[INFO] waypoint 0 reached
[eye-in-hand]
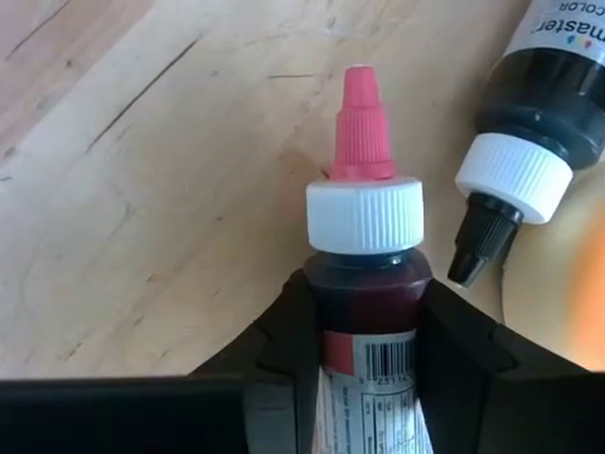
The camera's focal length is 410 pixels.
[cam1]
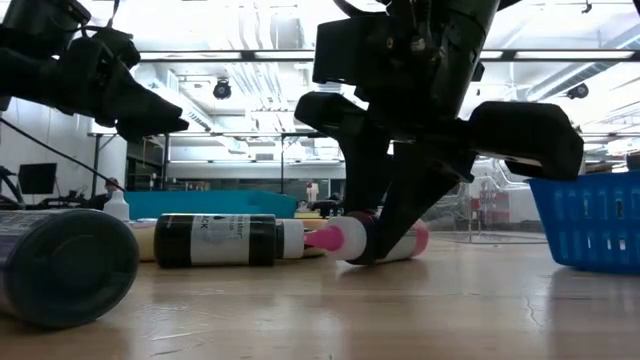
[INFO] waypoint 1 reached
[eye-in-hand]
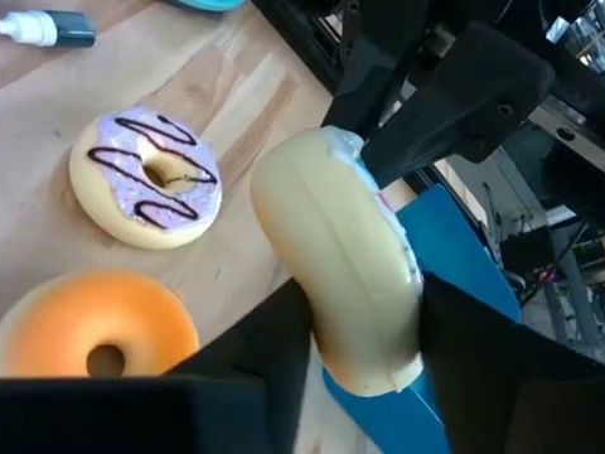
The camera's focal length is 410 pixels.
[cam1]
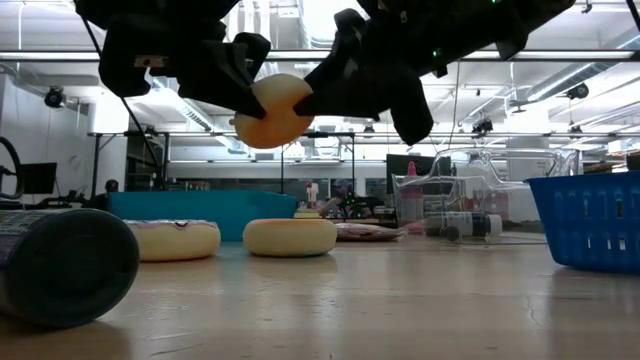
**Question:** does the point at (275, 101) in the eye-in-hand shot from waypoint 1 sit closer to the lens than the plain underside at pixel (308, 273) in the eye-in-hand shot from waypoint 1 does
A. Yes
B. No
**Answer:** B

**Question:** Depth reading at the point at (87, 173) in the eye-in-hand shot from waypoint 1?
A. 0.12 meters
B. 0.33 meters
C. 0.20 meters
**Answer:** C

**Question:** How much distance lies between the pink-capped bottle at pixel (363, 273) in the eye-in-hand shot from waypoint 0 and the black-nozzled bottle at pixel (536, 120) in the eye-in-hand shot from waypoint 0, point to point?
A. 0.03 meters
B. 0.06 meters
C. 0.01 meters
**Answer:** B

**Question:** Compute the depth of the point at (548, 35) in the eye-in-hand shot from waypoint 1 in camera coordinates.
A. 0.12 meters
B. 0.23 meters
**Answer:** A

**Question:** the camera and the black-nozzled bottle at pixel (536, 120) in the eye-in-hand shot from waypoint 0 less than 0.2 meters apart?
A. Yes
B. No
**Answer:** A

